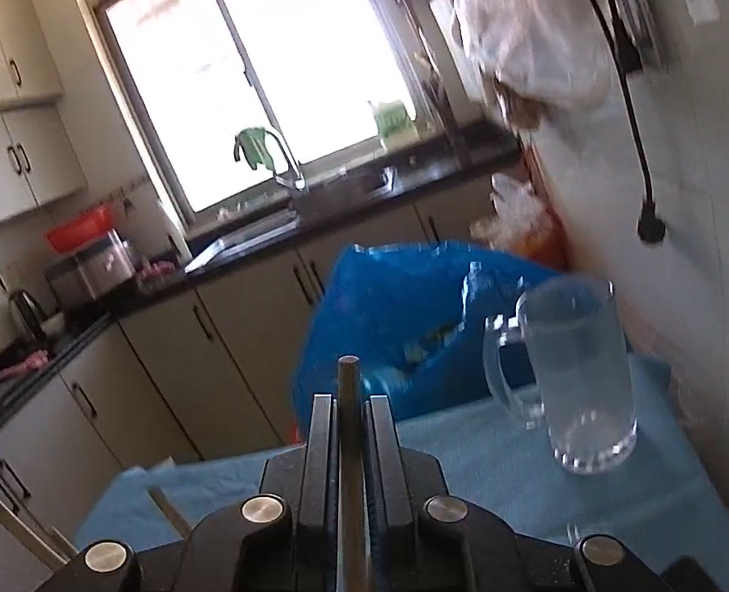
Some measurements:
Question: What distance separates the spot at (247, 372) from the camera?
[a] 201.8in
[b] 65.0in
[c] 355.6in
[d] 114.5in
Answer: [b] 65.0in

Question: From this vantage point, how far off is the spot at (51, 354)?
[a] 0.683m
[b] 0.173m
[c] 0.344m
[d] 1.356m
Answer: [d] 1.356m

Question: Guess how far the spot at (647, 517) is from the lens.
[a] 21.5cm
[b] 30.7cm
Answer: [b] 30.7cm

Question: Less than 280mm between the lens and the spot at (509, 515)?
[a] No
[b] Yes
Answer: [a] No

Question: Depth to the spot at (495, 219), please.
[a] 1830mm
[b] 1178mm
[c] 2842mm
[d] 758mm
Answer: [b] 1178mm

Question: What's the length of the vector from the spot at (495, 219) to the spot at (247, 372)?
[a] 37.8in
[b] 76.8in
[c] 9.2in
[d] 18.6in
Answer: [a] 37.8in

